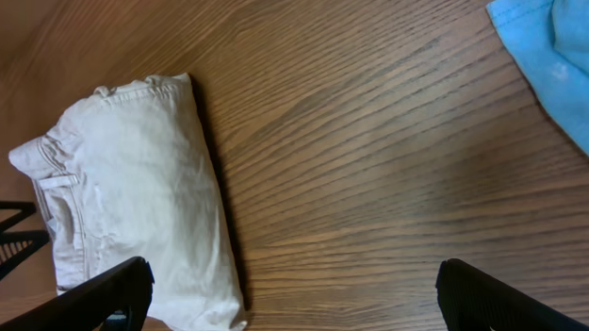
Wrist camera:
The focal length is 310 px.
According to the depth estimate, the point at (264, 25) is 27.4 cm from the camera.
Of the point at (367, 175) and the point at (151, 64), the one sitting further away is the point at (151, 64).
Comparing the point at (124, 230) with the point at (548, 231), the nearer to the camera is the point at (548, 231).
